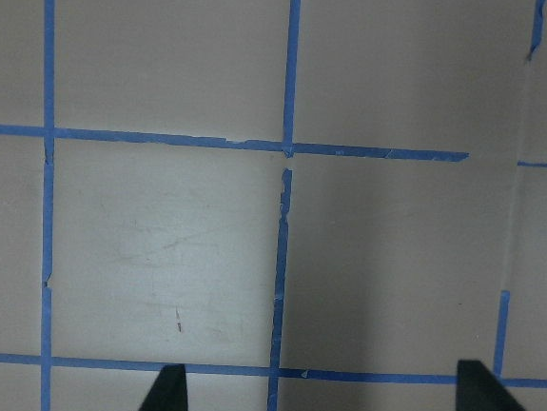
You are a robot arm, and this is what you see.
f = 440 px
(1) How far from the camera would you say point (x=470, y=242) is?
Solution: 456 mm.
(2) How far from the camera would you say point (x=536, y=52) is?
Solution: 438 mm.
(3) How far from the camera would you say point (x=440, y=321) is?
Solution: 465 mm.
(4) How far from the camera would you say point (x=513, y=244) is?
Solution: 456 mm.
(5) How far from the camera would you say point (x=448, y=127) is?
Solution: 446 mm.
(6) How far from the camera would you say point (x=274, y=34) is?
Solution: 439 mm.
